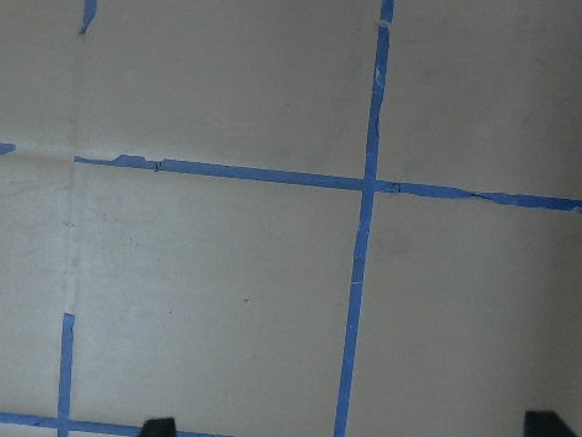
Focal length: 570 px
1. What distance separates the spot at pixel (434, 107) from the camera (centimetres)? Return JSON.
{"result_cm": 47.0}
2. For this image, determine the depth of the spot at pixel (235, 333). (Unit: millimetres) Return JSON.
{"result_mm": 497}
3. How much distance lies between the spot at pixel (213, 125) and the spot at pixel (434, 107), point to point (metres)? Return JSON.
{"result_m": 0.184}
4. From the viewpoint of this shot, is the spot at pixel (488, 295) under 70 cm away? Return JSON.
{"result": true}
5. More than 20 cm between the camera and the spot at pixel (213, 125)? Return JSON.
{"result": true}
